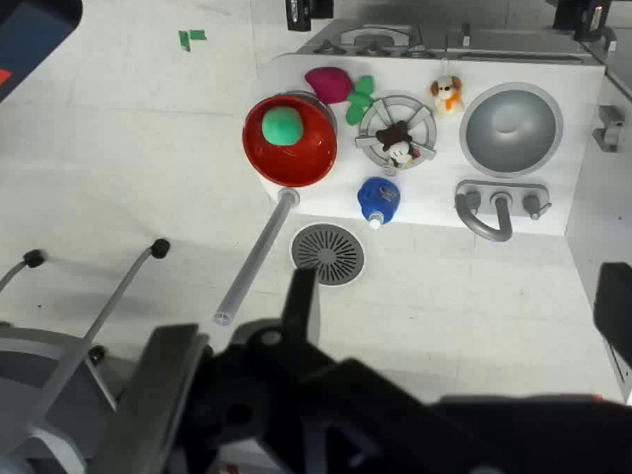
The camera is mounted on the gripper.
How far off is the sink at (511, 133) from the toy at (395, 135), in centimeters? approx. 19.6 cm
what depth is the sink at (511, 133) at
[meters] approx. 0.834 m
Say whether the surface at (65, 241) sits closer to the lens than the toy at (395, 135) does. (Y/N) N
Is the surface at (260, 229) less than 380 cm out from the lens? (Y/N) Y
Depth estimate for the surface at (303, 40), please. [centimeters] approx. 129.8 cm
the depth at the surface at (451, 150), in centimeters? approx. 86.5 cm
